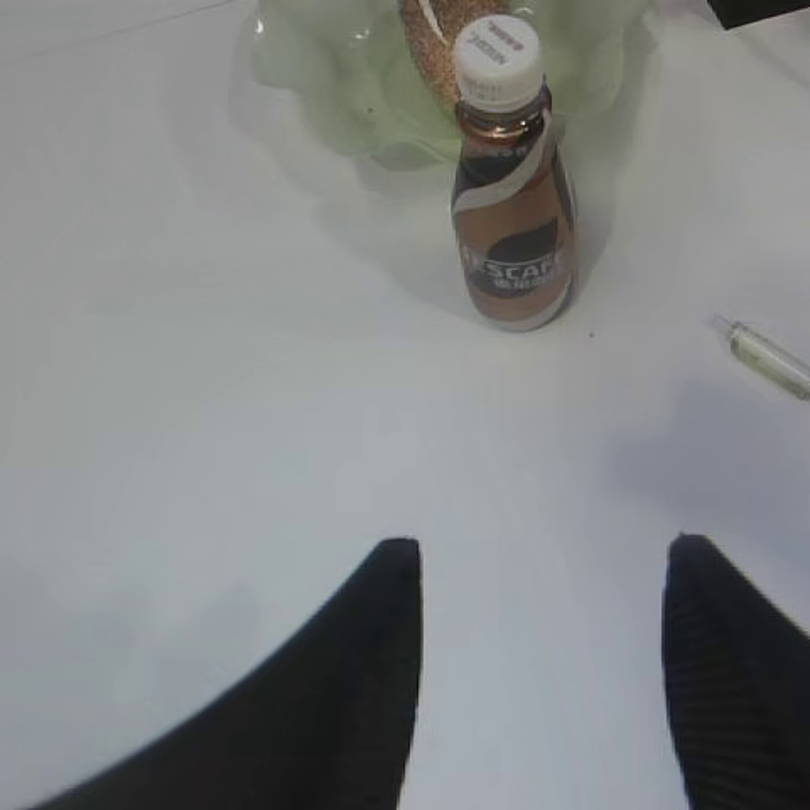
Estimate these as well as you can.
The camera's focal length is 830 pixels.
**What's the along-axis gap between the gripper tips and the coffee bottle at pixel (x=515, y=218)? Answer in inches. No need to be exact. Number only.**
10

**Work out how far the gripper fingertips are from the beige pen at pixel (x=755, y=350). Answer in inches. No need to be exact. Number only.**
12

